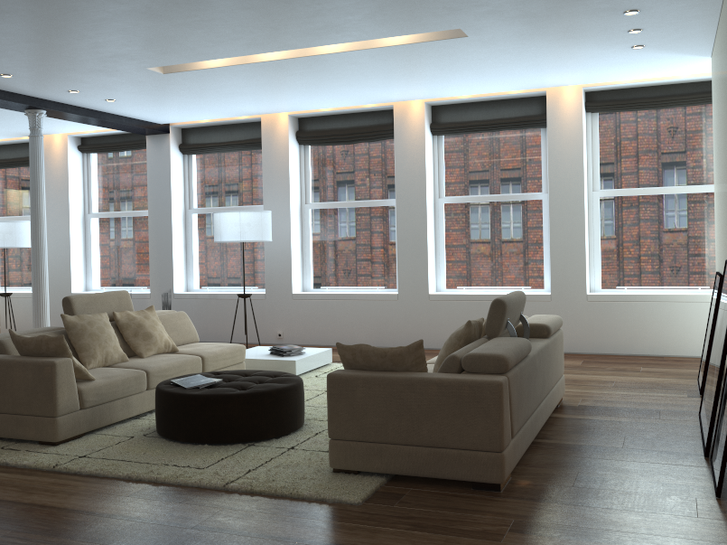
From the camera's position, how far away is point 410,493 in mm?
4264

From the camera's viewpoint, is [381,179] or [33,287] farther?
[381,179]

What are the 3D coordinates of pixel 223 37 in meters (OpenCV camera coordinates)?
(-1.13, -1.89, 6.36)

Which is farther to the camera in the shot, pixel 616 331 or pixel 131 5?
pixel 616 331

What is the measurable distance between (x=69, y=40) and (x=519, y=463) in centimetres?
468

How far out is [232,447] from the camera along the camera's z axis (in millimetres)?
5179

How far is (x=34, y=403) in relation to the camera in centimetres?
533

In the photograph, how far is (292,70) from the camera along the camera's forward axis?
768 centimetres

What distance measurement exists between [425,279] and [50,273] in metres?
5.82

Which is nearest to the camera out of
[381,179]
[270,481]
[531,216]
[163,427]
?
[270,481]

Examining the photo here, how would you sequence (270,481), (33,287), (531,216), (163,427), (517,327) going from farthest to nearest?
(531,216) > (33,287) > (517,327) > (163,427) > (270,481)

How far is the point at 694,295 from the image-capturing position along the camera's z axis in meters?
8.70

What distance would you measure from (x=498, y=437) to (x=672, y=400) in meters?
2.89

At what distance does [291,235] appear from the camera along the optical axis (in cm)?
1040

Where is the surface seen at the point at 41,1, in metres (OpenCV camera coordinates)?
(-2.16, -1.82, 5.28)

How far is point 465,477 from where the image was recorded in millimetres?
4290

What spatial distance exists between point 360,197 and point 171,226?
2.73 m

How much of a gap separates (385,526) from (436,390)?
2.73 ft

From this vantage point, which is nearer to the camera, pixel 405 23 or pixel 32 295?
pixel 405 23

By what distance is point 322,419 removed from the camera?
19.5 feet

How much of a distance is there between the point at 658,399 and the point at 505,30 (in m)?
3.22

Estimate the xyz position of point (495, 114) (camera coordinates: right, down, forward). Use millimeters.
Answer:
(1591, -1909, 9663)

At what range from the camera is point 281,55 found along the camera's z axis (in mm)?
7191
